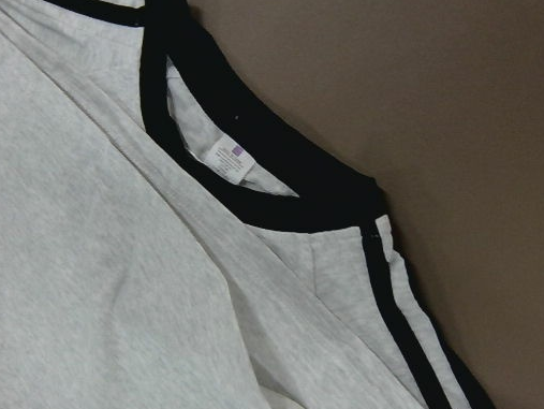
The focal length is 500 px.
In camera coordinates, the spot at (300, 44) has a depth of 27.1 centimetres.
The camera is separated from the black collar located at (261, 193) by 28.9 centimetres.
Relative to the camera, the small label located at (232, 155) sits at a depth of 29.2 centimetres.
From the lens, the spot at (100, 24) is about 30.8 centimetres away.
